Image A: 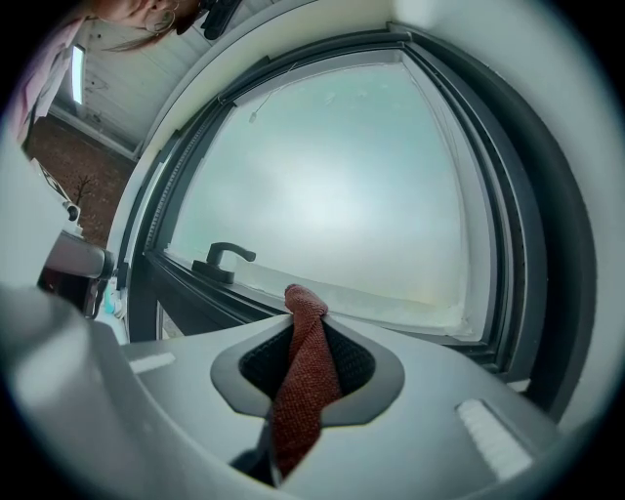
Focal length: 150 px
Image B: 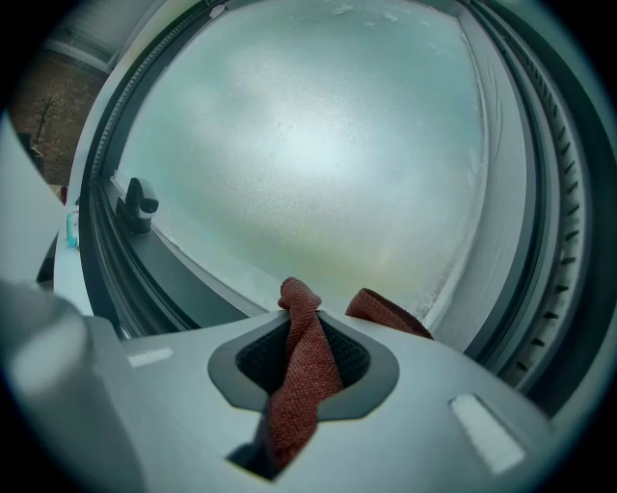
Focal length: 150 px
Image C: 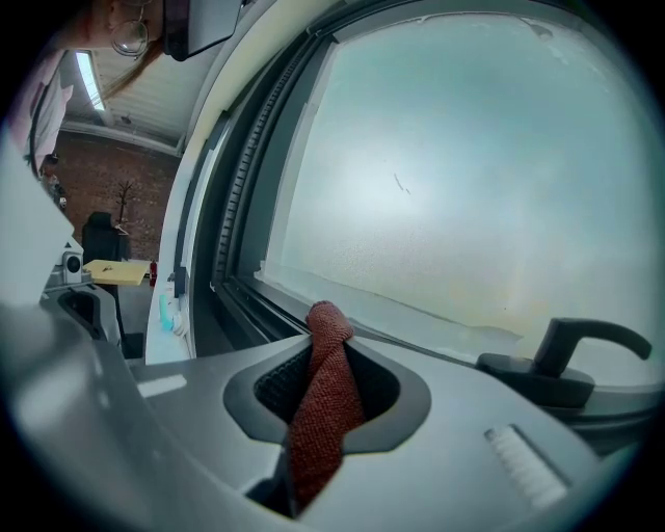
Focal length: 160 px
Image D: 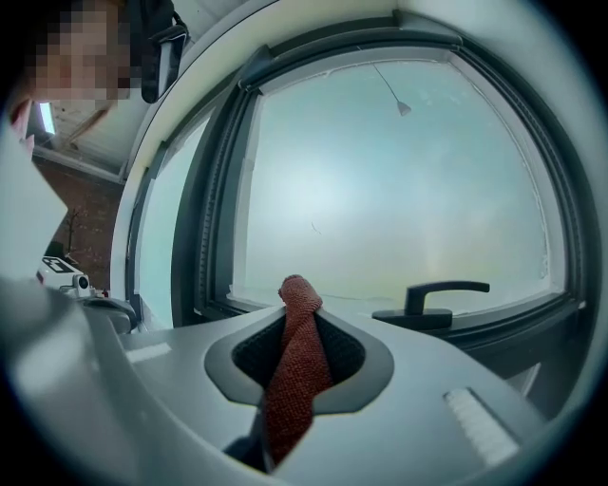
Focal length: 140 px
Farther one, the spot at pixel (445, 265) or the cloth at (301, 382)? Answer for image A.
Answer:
spot at pixel (445, 265)
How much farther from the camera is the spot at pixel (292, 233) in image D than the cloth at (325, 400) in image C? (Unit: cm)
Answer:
24.3
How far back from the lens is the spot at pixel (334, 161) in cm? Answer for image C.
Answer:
21.1
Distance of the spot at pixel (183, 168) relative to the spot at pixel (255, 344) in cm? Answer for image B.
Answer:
22.0
